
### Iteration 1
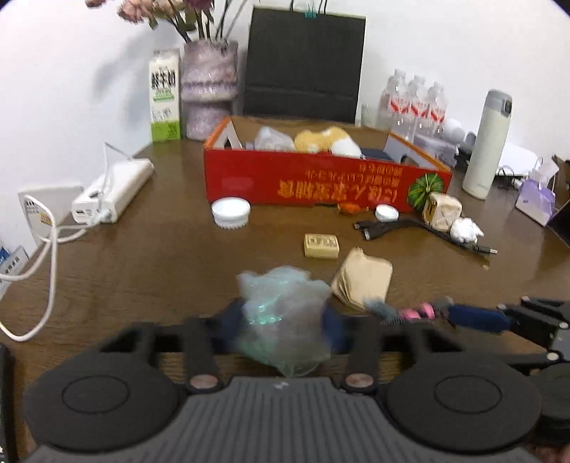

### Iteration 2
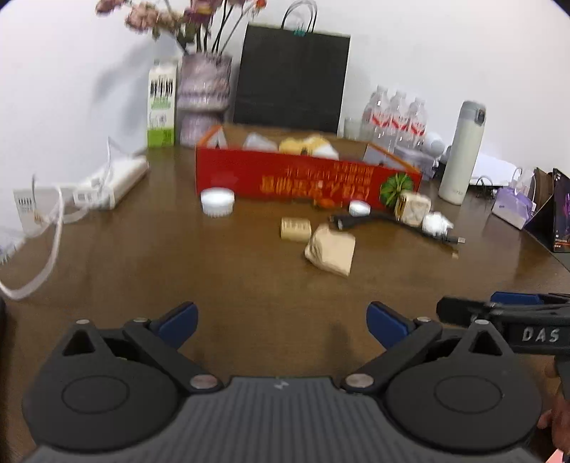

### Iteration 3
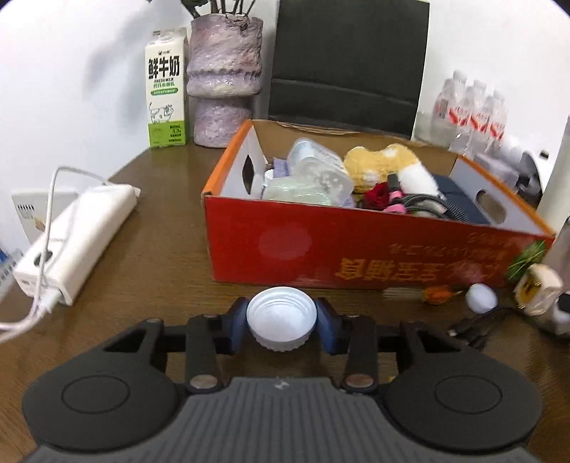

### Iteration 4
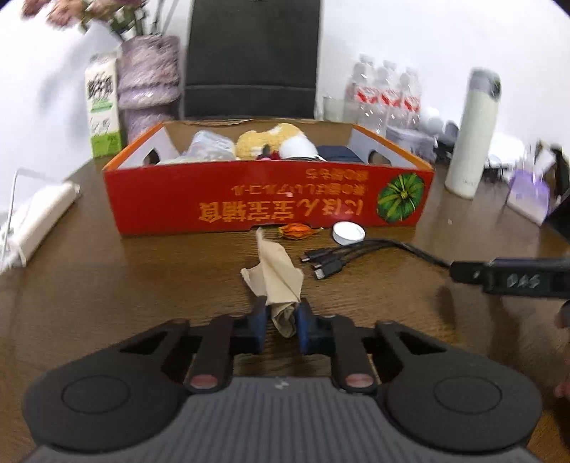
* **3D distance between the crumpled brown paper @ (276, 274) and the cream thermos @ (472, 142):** 41 cm
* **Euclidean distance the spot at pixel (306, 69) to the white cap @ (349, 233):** 37 cm
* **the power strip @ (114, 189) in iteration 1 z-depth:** 28 cm
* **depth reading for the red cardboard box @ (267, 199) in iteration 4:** 23 cm
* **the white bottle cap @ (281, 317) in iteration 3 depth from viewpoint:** 13 cm
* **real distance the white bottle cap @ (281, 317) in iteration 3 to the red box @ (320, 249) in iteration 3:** 5 cm
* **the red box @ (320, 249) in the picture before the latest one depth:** 17 cm
